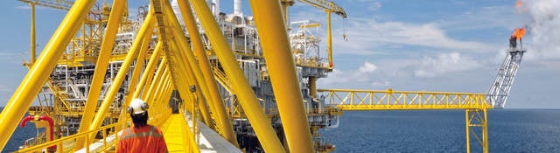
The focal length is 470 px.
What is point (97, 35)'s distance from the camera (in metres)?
48.5

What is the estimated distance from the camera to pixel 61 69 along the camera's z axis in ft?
153

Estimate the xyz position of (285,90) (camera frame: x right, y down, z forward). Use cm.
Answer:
(8, 19, 640)

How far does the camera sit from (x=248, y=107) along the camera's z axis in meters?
7.99

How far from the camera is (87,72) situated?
152 feet

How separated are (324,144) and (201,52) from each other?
3244 cm

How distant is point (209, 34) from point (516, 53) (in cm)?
5096

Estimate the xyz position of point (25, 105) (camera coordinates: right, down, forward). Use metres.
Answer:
(-4.00, 0.45, 7.34)

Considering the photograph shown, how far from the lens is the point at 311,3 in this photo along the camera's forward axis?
2223 inches

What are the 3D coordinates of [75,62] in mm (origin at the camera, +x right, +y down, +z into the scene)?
(-19710, -1351, 44969)

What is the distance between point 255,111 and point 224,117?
9282mm

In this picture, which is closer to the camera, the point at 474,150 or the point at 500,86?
the point at 500,86

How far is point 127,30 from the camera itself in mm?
49812

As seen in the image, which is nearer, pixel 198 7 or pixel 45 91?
pixel 198 7

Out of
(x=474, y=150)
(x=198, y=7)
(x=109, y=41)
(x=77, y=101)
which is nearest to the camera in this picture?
(x=198, y=7)

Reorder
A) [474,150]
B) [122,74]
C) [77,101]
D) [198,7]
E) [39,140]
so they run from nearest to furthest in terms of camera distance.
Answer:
[198,7]
[122,74]
[39,140]
[77,101]
[474,150]

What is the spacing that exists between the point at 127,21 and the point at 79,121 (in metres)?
12.6

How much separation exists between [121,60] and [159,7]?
92.2 ft

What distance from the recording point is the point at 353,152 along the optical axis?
232ft

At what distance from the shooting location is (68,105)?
42656 mm

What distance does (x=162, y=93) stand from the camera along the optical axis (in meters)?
35.2

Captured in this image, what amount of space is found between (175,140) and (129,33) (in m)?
31.8
